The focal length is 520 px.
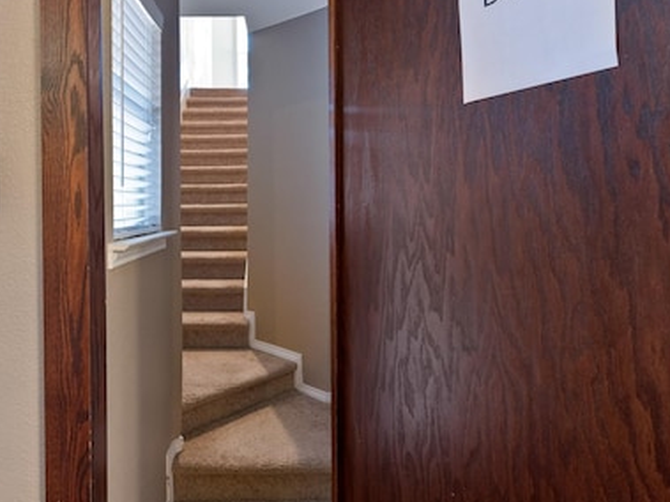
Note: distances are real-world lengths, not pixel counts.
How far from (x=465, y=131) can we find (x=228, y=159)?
3770 millimetres

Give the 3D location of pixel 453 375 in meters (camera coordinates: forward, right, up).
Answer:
(0.90, 0.19, -0.20)

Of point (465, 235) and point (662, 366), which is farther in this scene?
point (465, 235)

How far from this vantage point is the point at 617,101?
0.67 m

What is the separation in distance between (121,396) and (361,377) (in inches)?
31.4

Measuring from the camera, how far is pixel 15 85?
960 millimetres

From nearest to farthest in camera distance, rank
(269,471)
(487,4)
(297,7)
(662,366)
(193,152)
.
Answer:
1. (662,366)
2. (487,4)
3. (269,471)
4. (297,7)
5. (193,152)

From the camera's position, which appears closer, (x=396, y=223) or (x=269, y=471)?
(x=396, y=223)

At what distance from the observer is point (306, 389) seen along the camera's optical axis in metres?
3.10

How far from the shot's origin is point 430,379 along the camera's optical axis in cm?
94

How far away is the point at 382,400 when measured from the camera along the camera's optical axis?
1044 mm

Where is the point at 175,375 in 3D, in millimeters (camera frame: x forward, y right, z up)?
(2293, -710, -545)

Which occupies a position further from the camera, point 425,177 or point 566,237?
point 425,177

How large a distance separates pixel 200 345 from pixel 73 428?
7.42 ft

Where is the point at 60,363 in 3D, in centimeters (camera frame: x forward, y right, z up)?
(101, -55, -22)

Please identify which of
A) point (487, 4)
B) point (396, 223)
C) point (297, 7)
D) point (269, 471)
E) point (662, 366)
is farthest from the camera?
point (297, 7)

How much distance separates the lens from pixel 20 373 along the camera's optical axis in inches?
39.8

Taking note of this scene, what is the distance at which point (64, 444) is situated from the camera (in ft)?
3.36

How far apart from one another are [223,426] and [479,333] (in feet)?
6.74

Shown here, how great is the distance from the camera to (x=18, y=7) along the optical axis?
950 millimetres

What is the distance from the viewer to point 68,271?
1.00 m

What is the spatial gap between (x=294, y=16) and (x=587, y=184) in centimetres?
274

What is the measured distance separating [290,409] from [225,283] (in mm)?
1025
